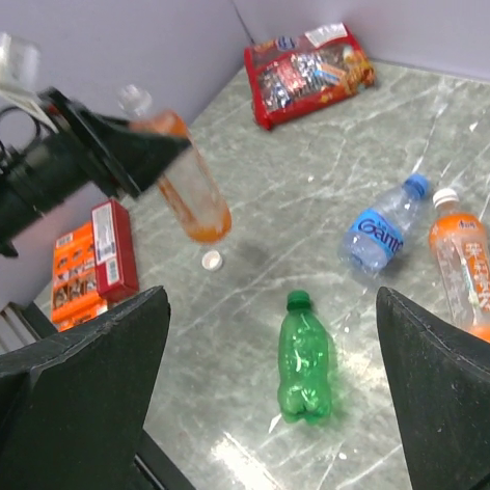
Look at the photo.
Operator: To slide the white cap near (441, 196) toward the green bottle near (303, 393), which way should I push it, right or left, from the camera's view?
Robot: left
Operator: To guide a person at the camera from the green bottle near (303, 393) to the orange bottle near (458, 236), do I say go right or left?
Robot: right
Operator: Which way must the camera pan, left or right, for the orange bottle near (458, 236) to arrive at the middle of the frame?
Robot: right
